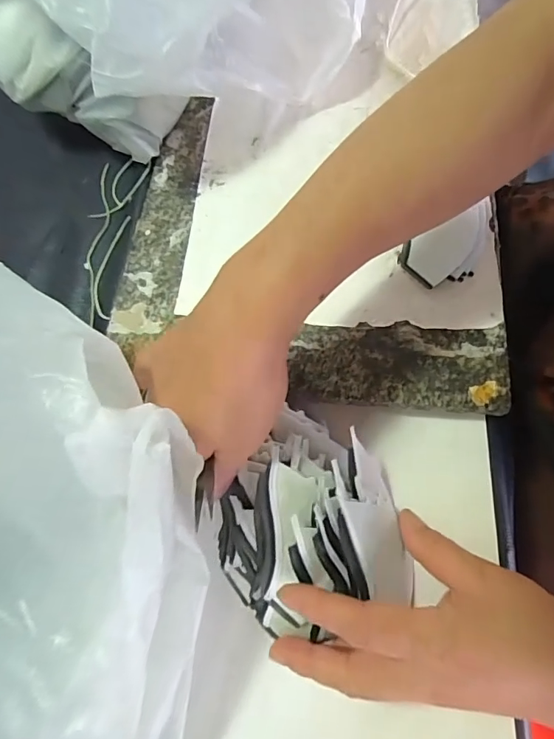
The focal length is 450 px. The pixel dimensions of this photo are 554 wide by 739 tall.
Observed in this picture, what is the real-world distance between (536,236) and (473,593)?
0.360m

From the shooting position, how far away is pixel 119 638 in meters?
0.250

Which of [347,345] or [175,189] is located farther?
[175,189]

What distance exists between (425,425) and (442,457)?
25 millimetres

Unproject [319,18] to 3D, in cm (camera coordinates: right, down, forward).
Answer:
(3.6, -30.1, 34.8)

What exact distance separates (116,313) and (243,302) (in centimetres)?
18.6

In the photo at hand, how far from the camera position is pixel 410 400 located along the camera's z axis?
30.8 cm

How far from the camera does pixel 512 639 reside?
22.9 cm

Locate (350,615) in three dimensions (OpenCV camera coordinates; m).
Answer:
(0.040, 0.125, 0.247)

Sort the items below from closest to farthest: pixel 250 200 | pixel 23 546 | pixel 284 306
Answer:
pixel 284 306 < pixel 23 546 < pixel 250 200

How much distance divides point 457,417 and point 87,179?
396mm

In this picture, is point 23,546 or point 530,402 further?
point 530,402

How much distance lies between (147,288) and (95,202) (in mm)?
126

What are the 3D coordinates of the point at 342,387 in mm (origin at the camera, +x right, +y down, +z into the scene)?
(48, 10, 318)

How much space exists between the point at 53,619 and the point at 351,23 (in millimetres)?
469

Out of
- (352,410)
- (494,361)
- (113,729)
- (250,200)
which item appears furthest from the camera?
(250,200)

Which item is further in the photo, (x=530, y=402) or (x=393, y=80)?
(x=530, y=402)

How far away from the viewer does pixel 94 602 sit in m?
0.257

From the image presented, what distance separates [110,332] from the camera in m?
0.357

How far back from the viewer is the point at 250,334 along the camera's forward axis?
0.212 metres

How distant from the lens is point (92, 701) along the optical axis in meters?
0.248

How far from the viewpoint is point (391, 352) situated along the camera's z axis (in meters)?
0.320

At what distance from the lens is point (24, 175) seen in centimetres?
43.8
